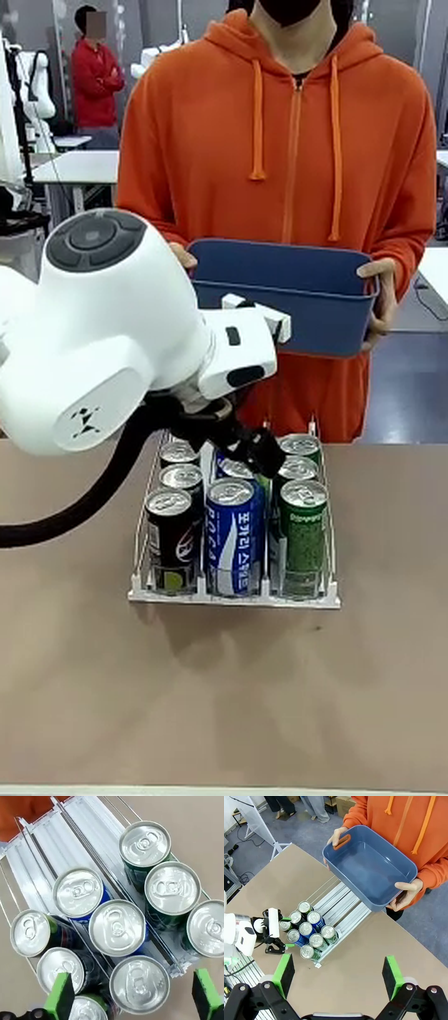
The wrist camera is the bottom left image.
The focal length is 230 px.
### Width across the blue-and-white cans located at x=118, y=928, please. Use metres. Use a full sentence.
The physical width of the blue-and-white cans located at x=118, y=928 comes out to 0.051 m.

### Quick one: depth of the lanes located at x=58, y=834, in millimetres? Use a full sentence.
The camera sees the lanes located at x=58, y=834 at a depth of 385 mm.

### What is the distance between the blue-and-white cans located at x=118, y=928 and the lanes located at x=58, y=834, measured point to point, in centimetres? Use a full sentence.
A string stretched from the blue-and-white cans located at x=118, y=928 to the lanes located at x=58, y=834 would measure 27.0 cm.

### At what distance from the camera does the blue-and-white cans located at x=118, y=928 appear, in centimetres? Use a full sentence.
From where the picture was taken, the blue-and-white cans located at x=118, y=928 is about 19.8 cm away.

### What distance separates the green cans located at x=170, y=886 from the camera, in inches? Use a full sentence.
From where the picture was taken, the green cans located at x=170, y=886 is about 8.0 in away.

